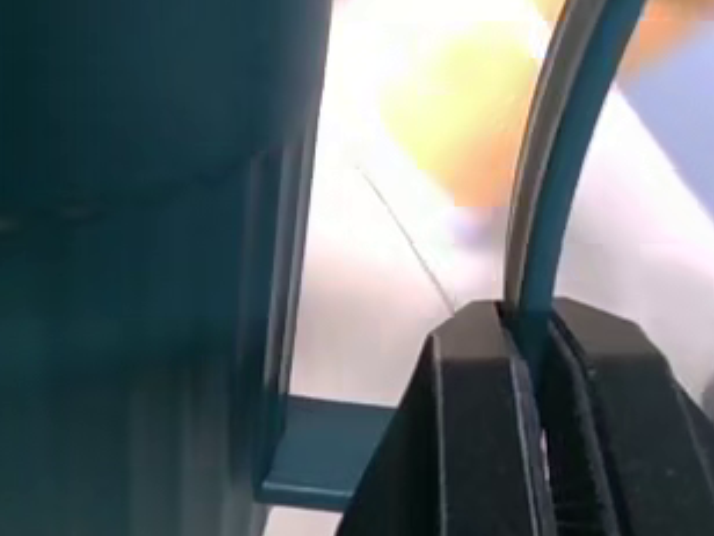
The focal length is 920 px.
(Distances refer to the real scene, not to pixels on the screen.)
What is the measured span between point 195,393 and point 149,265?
1.6cm

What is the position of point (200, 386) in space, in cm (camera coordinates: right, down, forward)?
(-1.4, 1.1, 8.5)

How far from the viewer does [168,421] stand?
0.273 feet

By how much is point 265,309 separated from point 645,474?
40 millimetres

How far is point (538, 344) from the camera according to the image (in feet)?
0.277

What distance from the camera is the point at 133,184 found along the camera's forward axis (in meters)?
0.069

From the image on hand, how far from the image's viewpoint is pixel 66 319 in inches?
2.80

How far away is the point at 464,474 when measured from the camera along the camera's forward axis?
6.4 centimetres

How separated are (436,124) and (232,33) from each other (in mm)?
279

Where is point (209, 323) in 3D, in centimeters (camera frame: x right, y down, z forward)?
(-1.3, 0.5, 8.2)

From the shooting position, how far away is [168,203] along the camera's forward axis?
0.236 ft

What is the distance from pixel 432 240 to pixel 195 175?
0.295m

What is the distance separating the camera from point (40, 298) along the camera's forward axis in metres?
0.069

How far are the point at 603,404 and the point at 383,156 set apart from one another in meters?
0.289

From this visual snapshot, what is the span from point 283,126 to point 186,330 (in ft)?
0.064

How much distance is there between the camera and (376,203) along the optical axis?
1.156 feet

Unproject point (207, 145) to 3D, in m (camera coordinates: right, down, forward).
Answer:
(-0.012, -0.010, 0.072)

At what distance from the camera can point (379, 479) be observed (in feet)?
0.222
